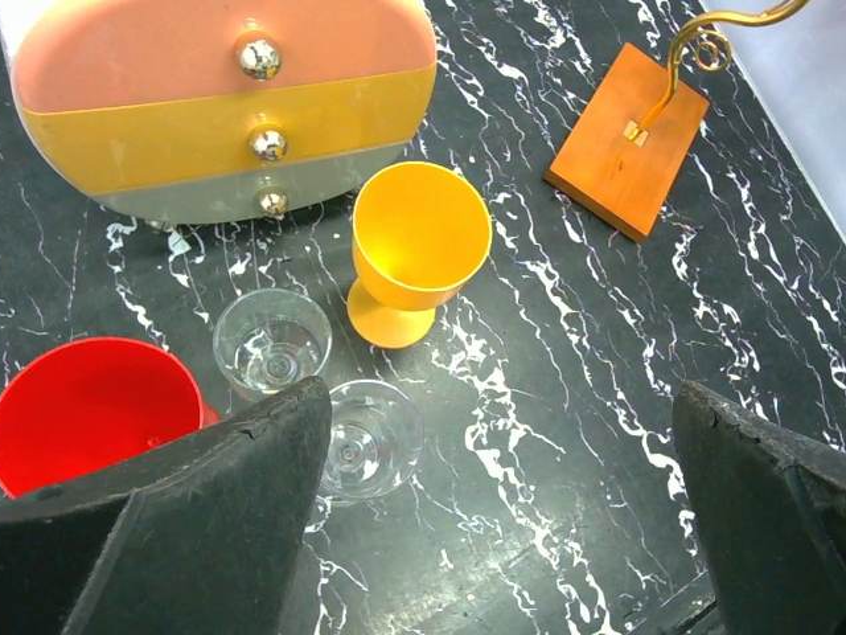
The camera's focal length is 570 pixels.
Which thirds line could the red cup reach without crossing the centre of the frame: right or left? left
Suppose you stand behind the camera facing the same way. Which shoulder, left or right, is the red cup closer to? left
